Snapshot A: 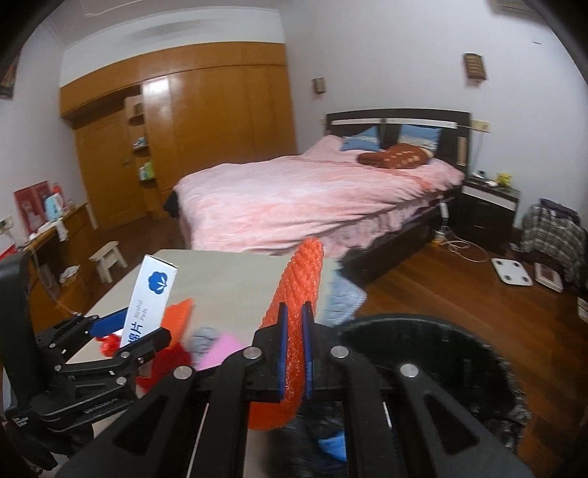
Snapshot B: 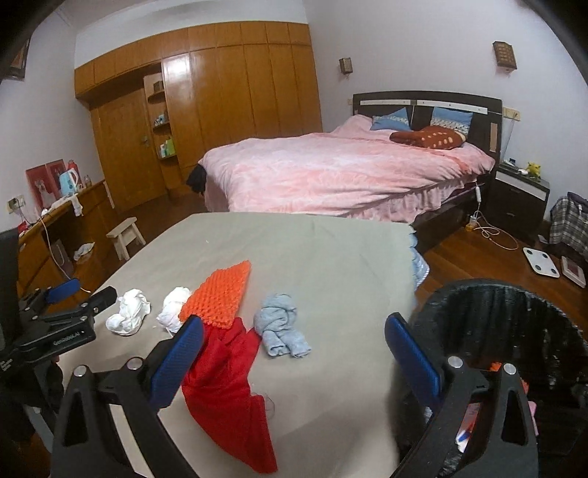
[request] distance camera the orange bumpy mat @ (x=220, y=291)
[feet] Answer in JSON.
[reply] {"estimate_ft": 1}
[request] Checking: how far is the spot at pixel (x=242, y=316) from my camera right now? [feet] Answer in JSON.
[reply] {"estimate_ft": 1}
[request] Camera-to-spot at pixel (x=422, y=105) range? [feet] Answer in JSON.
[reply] {"estimate_ft": 5}
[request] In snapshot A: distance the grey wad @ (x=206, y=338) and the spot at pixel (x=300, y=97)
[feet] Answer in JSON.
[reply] {"estimate_ft": 12}
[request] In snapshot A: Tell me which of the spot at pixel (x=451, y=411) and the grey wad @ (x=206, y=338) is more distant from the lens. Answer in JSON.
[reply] {"estimate": "grey wad @ (x=206, y=338)"}
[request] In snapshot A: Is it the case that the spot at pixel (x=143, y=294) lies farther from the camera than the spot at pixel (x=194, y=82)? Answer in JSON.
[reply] {"estimate": false}
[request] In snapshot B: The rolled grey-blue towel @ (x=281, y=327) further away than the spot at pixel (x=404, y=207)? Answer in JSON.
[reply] {"estimate": false}
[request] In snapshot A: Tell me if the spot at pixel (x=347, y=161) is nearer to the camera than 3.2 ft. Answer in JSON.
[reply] {"estimate": false}
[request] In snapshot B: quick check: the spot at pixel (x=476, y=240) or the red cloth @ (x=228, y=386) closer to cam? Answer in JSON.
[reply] {"estimate": "red cloth @ (x=228, y=386)"}
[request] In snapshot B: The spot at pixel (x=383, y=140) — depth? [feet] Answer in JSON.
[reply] {"estimate_ft": 5}
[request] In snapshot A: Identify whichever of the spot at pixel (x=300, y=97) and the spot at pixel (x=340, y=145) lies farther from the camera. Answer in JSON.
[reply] {"estimate": "spot at pixel (x=300, y=97)"}
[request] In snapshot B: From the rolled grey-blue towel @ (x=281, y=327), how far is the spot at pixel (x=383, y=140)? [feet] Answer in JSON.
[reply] {"estimate_ft": 6}
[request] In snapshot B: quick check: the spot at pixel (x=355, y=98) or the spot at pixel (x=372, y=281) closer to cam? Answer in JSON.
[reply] {"estimate": "spot at pixel (x=372, y=281)"}
